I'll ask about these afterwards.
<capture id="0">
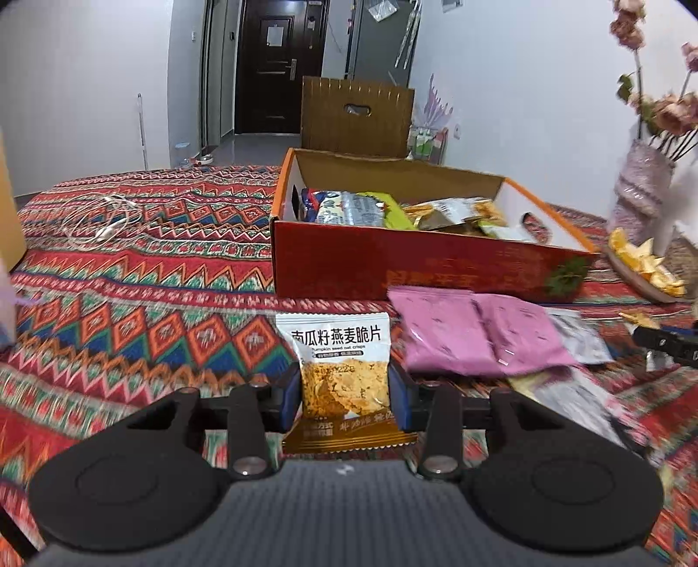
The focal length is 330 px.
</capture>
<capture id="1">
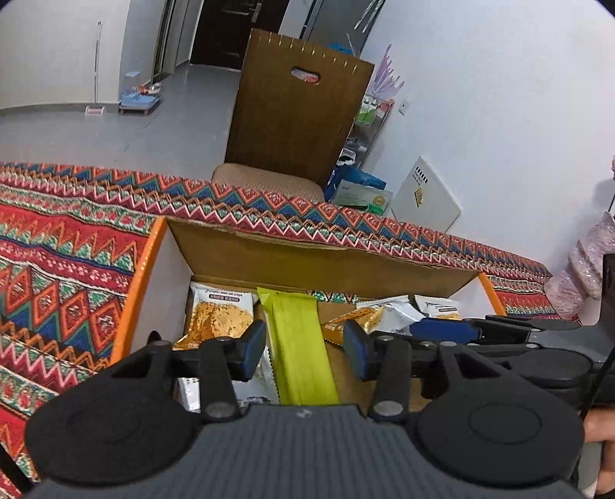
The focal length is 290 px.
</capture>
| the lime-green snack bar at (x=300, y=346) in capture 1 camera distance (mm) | 209 |
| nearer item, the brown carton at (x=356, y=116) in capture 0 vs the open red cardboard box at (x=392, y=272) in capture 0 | open red cardboard box |
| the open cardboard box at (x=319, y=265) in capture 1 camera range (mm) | 245 |
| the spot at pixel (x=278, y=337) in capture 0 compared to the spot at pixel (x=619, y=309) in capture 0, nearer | spot at pixel (x=278, y=337) in capture 0 |
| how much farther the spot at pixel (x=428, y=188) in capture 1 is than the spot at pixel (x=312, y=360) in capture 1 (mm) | 947 |
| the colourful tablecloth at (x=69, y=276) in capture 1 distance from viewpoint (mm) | 195 |
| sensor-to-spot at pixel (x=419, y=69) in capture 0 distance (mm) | 2182 |
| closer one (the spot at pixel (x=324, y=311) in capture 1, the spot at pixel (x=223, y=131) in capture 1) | spot at pixel (x=324, y=311) in capture 1 |
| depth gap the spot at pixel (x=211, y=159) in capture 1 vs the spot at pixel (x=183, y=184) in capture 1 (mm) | 1390 |
